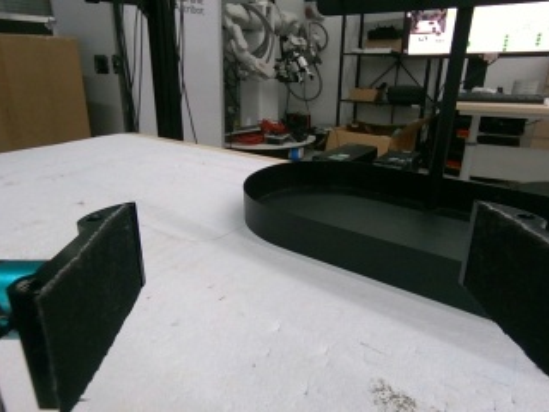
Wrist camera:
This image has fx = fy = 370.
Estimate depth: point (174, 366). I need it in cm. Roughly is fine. 17 centimeters
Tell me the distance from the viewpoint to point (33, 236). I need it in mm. 297 millimeters
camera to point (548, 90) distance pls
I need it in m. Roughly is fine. 1.55 meters
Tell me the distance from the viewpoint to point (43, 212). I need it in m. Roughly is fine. 0.34 meters
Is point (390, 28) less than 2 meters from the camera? no
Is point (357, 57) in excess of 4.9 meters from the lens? no
